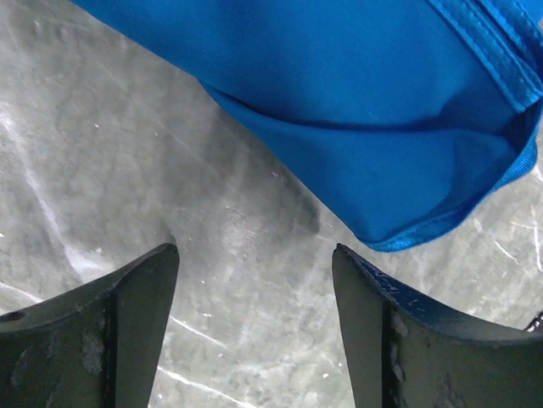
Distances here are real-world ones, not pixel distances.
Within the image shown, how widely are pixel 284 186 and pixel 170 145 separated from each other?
48mm

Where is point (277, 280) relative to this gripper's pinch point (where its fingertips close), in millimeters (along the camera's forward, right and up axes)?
(23, 10, -18)

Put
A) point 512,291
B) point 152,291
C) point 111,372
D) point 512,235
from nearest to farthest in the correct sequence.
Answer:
1. point 111,372
2. point 152,291
3. point 512,235
4. point 512,291

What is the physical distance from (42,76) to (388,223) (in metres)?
0.13

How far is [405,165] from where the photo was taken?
0.13m

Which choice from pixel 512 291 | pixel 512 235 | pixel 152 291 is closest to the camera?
pixel 152 291

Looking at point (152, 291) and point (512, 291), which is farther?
point (512, 291)

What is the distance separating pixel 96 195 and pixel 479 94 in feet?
0.47

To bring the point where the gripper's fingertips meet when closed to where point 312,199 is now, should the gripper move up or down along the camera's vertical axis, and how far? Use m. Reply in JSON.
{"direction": "up", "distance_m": 0.020}

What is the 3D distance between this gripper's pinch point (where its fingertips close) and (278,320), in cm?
5.5

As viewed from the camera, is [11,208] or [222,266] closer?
[11,208]

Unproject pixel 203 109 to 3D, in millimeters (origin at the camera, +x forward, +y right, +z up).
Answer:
(128, -24, 33)

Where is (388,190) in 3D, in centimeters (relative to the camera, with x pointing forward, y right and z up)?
(13.5, 4.3, 0.5)

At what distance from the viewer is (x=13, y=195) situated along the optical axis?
127 millimetres

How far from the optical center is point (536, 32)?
0.403 feet

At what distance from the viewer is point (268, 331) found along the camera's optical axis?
0.19 m

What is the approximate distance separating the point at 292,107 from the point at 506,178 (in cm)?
8.4

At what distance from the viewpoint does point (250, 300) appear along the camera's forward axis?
17.4 cm

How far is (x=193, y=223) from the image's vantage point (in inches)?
5.84

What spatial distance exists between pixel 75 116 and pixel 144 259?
0.172ft

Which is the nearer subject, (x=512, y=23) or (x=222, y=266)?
(x=512, y=23)

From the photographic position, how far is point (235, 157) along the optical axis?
5.48 inches

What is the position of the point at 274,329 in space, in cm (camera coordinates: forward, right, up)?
(18.7, 0.2, -6.4)

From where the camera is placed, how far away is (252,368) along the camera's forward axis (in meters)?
0.20

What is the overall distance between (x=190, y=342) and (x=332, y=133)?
0.12 meters

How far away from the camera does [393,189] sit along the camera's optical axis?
0.442 feet

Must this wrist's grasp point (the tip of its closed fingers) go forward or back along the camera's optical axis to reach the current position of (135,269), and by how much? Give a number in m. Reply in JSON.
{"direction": "back", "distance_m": 0.041}
